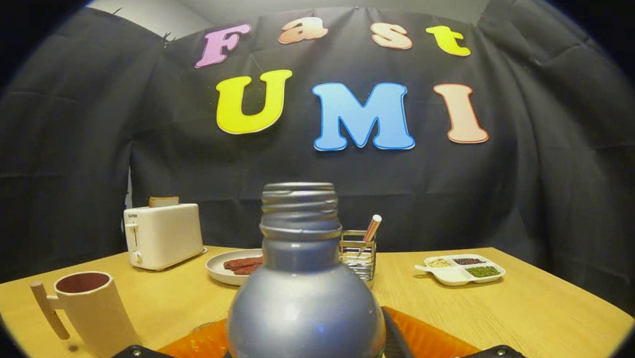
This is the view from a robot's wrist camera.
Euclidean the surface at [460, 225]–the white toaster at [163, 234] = 844 millimetres
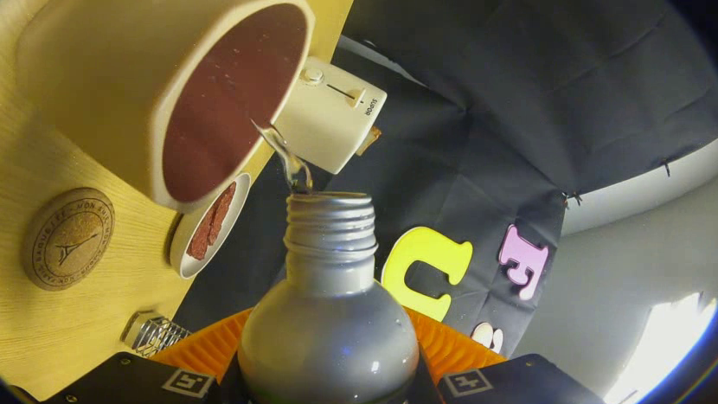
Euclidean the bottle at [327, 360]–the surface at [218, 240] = 377 millimetres
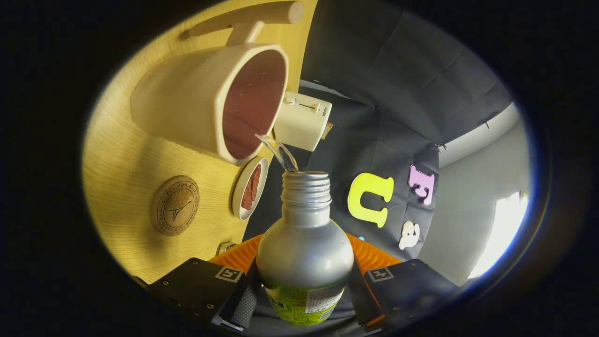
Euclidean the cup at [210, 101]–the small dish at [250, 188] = 337 millimetres
